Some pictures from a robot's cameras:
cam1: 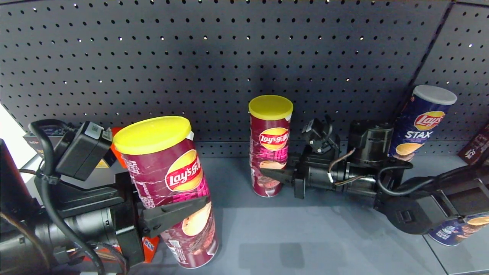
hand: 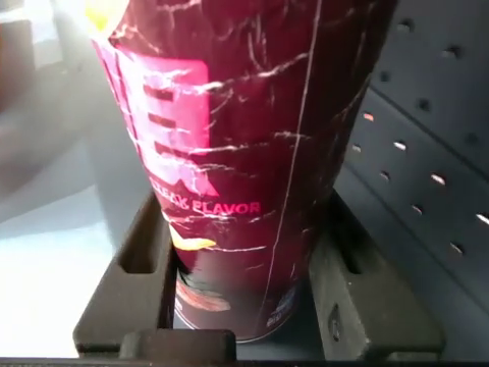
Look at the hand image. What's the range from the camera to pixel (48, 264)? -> Judging by eye, pixel (48, 264) is 17.6 cm from the camera.
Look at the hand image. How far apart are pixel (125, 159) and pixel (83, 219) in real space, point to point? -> The actual distance between pixel (125, 159) and pixel (83, 219) is close to 5.0 cm.
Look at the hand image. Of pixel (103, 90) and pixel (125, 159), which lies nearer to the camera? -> Looking at pixel (103, 90) and pixel (125, 159), the camera sits closer to pixel (125, 159).
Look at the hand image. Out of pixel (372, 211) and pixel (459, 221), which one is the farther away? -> Of pixel (372, 211) and pixel (459, 221), the more distant from the viewpoint is pixel (372, 211).
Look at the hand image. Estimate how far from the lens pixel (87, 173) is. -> Pixel (87, 173) lies at roughly 21.3 cm from the camera.
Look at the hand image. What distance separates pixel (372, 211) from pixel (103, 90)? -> Pixel (372, 211) and pixel (103, 90) sit about 22.3 cm from each other.
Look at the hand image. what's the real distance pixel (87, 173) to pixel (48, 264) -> The actual distance between pixel (87, 173) and pixel (48, 264) is close to 6.4 cm.
